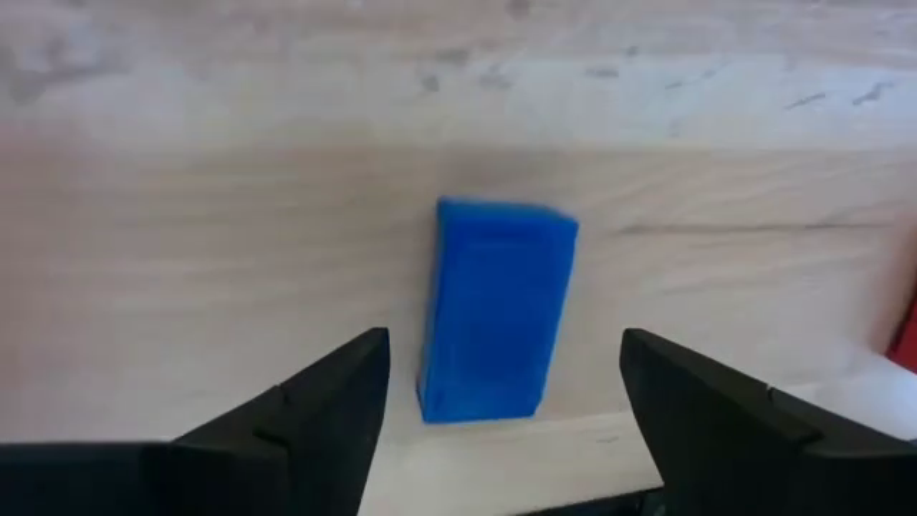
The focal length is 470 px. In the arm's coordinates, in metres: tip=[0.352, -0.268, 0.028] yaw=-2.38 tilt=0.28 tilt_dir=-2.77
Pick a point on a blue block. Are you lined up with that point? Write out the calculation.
Blue block: pixel (497, 330)
Where the gripper would land: (486, 311)
Offset right in the image ~ 0.004 m
Offset up in the image ~ -0.006 m
Image right, in the arm's axes = (cos(yaw), sin(yaw)) = (cos(-2.38), sin(-2.38)) = (-0.724, -0.690)
Image up, in the arm's axes = (-sin(yaw), cos(yaw)) = (0.690, -0.724)
Move = offset right * image right + offset up * image up = 0.004 * (-0.724, -0.690) + (-0.006) * (0.690, -0.724) = (-0.007, 0.002) m
New position = tip + move = (0.352, -0.268) + (-0.007, 0.002) = (0.345, -0.266) m
Distance to move = sqrt((-0.007)**2 + 0.002**2) = 0.007 m
Lined up (within 0.02 m)? 0.007 < 0.02, so yes
